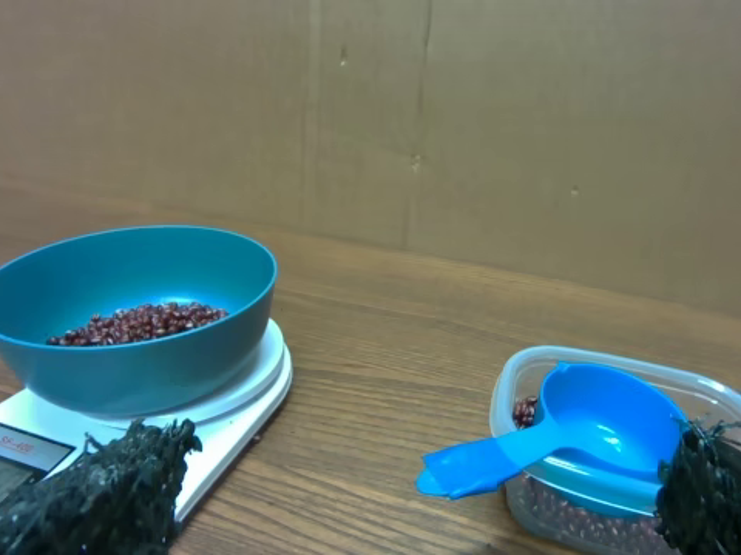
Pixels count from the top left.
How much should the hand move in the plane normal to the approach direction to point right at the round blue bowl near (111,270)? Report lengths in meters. left: 0.242 m; down: 0.081 m
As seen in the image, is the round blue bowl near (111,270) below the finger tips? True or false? false
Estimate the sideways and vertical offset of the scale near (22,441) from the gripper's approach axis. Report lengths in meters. left: 0.240 m; down: 0.138 m
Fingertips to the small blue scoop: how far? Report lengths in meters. roughly 0.260 m
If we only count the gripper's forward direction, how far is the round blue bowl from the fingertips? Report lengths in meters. roughly 0.268 m
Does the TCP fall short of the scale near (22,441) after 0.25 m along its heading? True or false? false
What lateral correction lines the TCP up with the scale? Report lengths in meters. left: 0.240 m
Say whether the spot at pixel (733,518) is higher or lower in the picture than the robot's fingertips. lower
